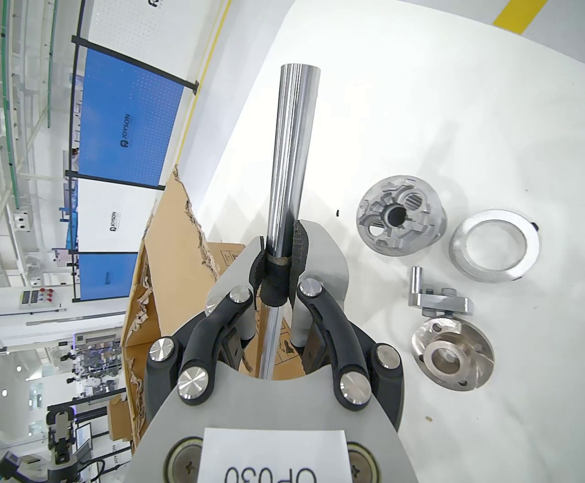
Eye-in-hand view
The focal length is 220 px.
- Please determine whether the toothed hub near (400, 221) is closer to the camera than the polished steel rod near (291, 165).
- no
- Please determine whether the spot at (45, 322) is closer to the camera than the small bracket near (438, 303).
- no
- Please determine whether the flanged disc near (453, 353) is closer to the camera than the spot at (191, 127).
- yes
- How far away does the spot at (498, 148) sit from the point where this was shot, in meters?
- 0.145 m
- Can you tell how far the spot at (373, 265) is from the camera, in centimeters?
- 21.5 cm
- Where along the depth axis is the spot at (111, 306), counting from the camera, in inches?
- 153.4 in
